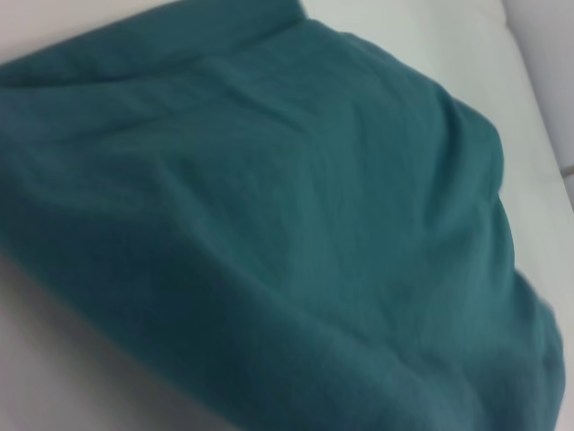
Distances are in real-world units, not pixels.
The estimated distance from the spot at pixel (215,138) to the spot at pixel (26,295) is ten centimetres.
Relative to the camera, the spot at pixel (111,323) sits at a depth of nineteen centimetres.
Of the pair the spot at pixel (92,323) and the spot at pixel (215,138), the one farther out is the spot at pixel (215,138).
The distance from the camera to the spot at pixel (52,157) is nineteen centimetres.
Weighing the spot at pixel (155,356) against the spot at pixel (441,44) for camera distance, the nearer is the spot at pixel (155,356).
